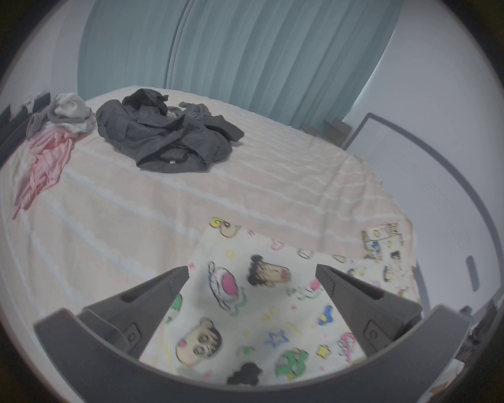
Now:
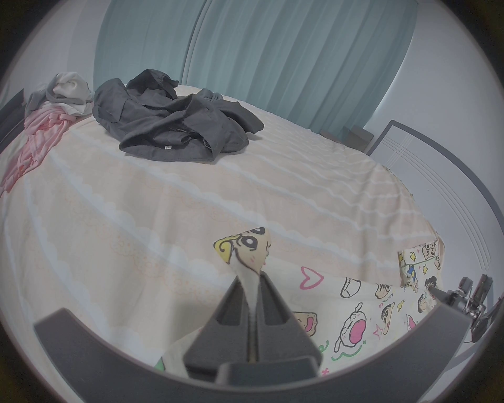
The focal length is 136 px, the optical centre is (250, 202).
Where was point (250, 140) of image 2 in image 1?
[234, 147]
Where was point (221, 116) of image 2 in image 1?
[209, 133]
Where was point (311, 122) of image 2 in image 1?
[292, 118]
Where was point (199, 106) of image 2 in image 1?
[192, 127]
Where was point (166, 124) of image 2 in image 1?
[169, 143]
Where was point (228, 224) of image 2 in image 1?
[222, 212]
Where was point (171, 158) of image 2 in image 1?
[176, 170]
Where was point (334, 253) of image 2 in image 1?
[296, 229]
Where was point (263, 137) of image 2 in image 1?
[244, 142]
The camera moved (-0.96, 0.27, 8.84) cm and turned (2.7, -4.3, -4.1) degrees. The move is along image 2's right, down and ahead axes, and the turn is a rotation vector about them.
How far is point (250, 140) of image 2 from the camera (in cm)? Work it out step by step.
In image 1: (234, 147)
Lens distortion: small
With the camera's turn undone = (234, 147) rotated by (-2.7, 4.3, 4.1) degrees = (248, 154)
Shift in y = 154 - 140 = 14 px
Pixels from centre = 154 - 202 = -48 px
Depth = (focal length · move down - pixels from centre · move ahead) / shift = (136 · 0.27 - (-48) · 8.84) / 14 = (36.72 - (-424.32)) / 14 = 461.04 / 14 = 32.9 cm
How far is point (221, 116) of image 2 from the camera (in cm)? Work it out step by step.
In image 1: (209, 133)
Lens distortion: too large to triangulate
Estimated depth ≈ 21.7 cm
